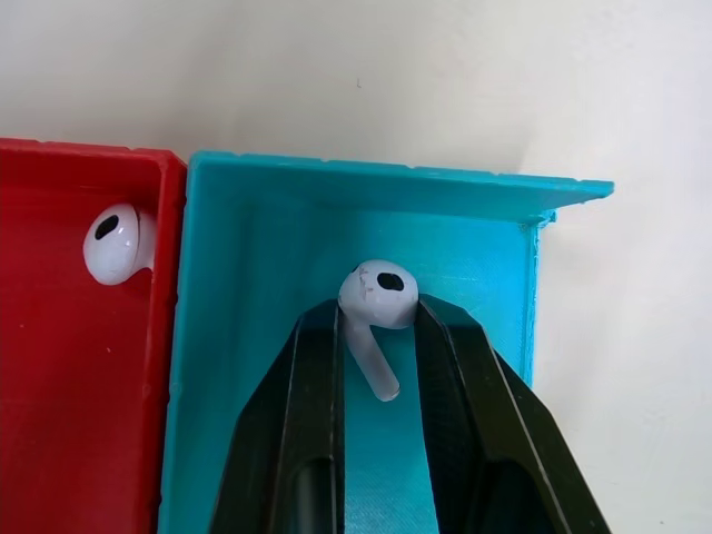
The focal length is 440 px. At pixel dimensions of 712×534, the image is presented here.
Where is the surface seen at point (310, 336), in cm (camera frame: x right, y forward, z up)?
(-0.7, 7.4, -1.2)

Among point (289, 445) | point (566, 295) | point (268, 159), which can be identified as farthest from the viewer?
point (566, 295)

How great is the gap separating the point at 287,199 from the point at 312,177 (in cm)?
2.3

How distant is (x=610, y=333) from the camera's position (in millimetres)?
110

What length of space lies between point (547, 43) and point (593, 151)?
0.03 m

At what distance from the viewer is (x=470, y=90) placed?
114 millimetres

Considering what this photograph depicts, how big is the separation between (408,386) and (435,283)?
2.7cm

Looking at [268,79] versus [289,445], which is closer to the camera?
[289,445]

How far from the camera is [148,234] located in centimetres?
10.6

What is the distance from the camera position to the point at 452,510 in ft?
0.22

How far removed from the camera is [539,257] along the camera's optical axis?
11.0 centimetres

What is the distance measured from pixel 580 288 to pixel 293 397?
0.267ft

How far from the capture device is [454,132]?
113 mm

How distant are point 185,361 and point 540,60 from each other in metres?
0.11

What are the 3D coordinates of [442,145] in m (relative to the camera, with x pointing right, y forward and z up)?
(0.023, 0.113, 0.031)

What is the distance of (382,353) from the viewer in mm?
104

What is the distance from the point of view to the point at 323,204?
0.358ft

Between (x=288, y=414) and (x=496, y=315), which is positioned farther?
(x=496, y=315)

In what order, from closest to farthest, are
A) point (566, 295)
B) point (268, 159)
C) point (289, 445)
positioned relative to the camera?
point (289, 445) → point (268, 159) → point (566, 295)

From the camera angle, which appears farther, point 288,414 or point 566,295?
point 566,295

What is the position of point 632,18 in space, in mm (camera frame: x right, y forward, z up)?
(74, 114, 65)

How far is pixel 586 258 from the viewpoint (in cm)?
11.0
